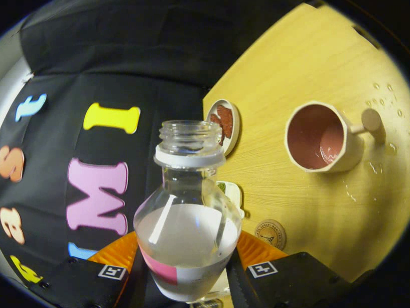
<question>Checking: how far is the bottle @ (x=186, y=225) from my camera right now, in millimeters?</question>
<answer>The camera is 75 mm from the bottle @ (x=186, y=225).</answer>
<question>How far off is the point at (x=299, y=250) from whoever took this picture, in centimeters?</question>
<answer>It's about 21 cm away.</answer>
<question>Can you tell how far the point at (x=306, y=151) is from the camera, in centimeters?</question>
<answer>20 cm from the camera.</answer>
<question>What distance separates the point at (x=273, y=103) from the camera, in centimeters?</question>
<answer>Depth: 34 cm.</answer>
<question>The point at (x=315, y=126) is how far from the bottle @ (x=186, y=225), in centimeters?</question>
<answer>Looks like 22 cm.</answer>
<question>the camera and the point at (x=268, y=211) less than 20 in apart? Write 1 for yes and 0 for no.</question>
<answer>1</answer>
